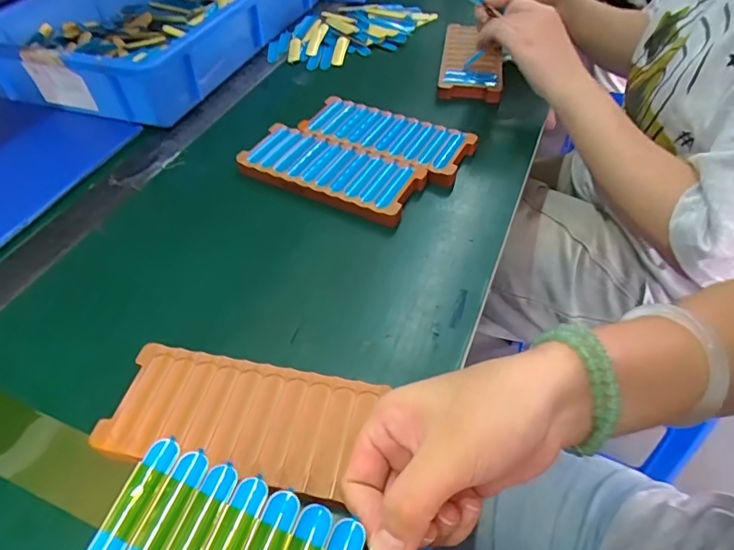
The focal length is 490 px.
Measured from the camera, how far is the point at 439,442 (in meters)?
0.207

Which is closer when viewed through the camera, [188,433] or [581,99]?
[188,433]

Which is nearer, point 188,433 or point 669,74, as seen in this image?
point 188,433

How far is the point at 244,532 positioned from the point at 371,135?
39.5 cm

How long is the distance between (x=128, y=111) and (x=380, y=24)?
37.3 centimetres

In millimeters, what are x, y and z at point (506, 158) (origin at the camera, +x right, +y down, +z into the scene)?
(150, -125, 525)

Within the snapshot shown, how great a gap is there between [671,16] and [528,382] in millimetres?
579

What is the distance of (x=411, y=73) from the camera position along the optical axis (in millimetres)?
732

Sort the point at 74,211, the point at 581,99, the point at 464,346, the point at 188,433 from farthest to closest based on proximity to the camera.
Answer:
1. the point at 581,99
2. the point at 74,211
3. the point at 464,346
4. the point at 188,433

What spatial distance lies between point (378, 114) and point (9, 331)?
394mm

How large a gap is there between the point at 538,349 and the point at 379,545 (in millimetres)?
117

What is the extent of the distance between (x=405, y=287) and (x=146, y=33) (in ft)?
1.850

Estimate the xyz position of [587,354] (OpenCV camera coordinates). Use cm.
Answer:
(10.7, 3.9, 23.8)

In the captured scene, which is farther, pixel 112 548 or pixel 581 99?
pixel 581 99

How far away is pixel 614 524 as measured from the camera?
0.435 meters

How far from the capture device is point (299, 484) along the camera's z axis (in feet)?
0.903

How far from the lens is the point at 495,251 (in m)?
0.410

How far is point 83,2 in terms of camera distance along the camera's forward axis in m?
0.702

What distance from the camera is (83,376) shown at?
1.149 feet

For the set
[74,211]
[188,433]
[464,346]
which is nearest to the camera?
[188,433]

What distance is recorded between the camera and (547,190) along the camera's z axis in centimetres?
66.7

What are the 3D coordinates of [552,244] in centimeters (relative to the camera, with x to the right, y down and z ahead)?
(22.9, -3.7, 60.5)

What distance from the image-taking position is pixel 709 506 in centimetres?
42.1
